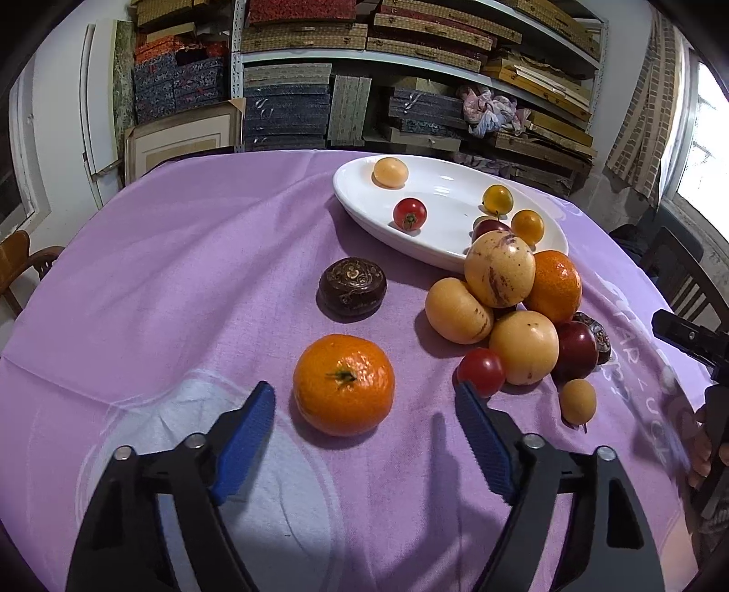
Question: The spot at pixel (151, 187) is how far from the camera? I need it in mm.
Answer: 328 mm.

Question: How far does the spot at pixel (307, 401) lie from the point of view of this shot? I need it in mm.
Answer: 108 mm.

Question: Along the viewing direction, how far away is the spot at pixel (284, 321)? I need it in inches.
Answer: 6.6 in.

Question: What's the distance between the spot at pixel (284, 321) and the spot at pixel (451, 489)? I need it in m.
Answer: 0.134 m.

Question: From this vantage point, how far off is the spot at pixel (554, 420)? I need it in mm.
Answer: 129 mm.

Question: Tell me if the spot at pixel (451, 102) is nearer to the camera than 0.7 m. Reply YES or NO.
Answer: NO.

